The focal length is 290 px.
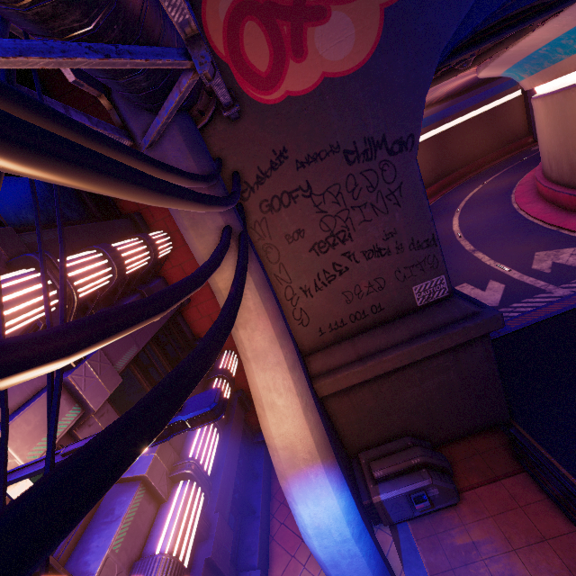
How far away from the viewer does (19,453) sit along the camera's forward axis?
12.0 ft

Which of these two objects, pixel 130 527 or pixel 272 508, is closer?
pixel 130 527

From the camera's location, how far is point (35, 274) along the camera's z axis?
4.29 m

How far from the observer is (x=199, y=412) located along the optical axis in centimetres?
216

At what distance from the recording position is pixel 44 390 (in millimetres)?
4371

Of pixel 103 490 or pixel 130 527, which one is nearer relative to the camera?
pixel 103 490

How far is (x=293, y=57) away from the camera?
623 centimetres

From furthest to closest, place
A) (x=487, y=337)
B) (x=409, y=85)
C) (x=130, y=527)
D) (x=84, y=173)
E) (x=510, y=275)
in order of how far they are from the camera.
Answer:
(x=510, y=275) → (x=487, y=337) → (x=409, y=85) → (x=130, y=527) → (x=84, y=173)

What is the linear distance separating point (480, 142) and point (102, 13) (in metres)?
57.4

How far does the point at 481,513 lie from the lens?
7129 mm

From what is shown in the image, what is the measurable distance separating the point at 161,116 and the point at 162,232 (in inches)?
206

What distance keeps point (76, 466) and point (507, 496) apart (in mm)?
9987

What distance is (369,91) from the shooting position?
646cm

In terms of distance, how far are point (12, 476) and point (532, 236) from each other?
25.5 metres

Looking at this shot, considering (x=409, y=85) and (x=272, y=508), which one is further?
(x=272, y=508)

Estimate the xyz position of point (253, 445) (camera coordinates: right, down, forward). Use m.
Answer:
(-1.35, 6.17, 11.25)

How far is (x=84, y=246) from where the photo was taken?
6250 millimetres

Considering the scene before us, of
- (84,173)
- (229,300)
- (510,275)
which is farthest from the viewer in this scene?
(510,275)

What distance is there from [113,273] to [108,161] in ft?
18.0

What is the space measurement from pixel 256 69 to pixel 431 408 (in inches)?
393

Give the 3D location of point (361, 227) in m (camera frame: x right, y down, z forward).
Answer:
(1.88, -1.55, 7.37)

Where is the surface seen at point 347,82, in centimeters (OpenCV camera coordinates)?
(133, -457, 640)

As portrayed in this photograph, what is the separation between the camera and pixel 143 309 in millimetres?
1863
